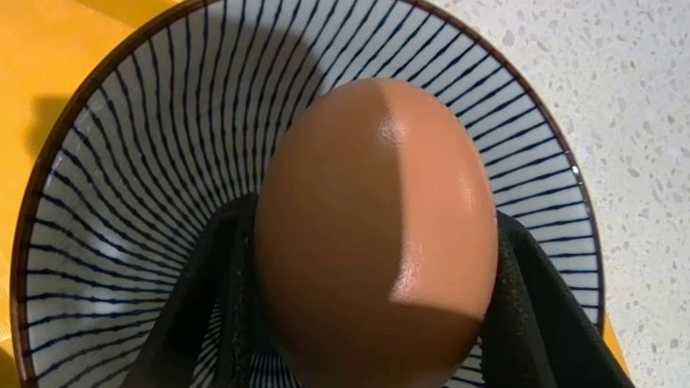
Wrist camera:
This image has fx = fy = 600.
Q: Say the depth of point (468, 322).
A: 9.5 cm.
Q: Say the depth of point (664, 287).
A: 23.1 cm.
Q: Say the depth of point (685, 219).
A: 24.2 cm.
